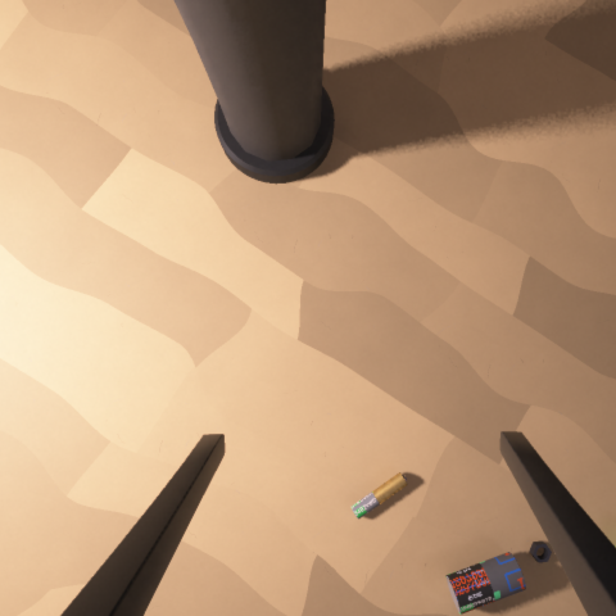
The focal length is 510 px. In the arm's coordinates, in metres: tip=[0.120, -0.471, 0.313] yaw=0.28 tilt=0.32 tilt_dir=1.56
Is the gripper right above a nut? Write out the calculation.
Nut: pixel (544, 555)
Going straight down, the gripper lands at: (327, 383)
Error right in the picture ≈ 0.161 m
Error up in the picture ≈ -0.131 m
Picture right, in the arm's axes = (cos(yaw), sin(yaw)) = (cos(0.28), sin(0.28)) = (0.961, 0.276)
Picture up, in the arm's axes = (-sin(yaw), cos(yaw)) = (-0.276, 0.961)
Move = error right × picture right + error up × picture up = 0.161 × (0.961, 0.276) + (-0.131) × (-0.276, 0.961) = (0.191, -0.081) m
New position = tip + move = (0.120, -0.471) + (0.191, -0.081) = (0.311, -0.552) m
Distance to move = √(0.191² + (-0.081)²) = 0.207 m
Lined up (within 0.02 m)? 0.207 ≥ 0.02, so no
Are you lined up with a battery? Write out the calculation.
Battery: pixel (379, 496)
Going straight down, the gripper lands at: (327, 383)
Error right in the picture ≈ 0.036 m
Error up in the picture ≈ -0.081 m
Picture right, in the arm's axes = (cos(yaw), sin(yaw)) = (cos(0.28), sin(0.28)) = (0.961, 0.276)
Picture up, in the arm's axes = (-sin(yaw), cos(yaw)) = (-0.276, 0.961)
Move = error right × picture right + error up × picture up = 0.036 × (0.961, 0.276) + (-0.081) × (-0.276, 0.961) = (0.057, -0.068) m
New position = tip + move = (0.120, -0.471) + (0.057, -0.068) = (0.177, -0.539) m
Distance to move = √(0.057² + (-0.068)²) = 0.089 m
Lined up (within 0.02 m)? 0.089 ≥ 0.02, so no
